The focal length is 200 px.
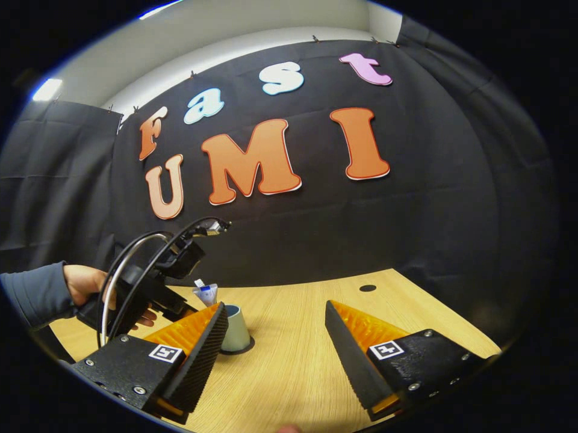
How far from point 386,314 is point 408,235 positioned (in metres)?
0.329

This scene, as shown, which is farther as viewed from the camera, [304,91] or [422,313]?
[304,91]

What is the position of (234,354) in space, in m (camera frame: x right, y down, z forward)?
(-0.103, 0.318, 0.285)

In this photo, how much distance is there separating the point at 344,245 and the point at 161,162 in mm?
928

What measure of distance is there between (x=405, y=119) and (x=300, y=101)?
15.19 inches

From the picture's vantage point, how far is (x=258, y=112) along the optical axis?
25.09 inches

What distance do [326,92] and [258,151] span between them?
1.219 feet

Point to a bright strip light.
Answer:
[45,89]

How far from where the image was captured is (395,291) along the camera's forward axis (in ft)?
1.433

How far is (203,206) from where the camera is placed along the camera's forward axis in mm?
728

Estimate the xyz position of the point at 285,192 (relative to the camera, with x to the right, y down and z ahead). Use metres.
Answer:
(-0.012, -0.092, 0.640)

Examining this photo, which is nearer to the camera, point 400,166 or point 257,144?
point 400,166

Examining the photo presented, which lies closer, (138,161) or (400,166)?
(400,166)

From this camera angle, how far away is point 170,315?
0.734 ft

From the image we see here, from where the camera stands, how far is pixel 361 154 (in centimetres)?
55.9

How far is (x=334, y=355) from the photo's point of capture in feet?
0.818

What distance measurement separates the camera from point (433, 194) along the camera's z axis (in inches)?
20.00

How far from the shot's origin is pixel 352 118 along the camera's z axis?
0.552m
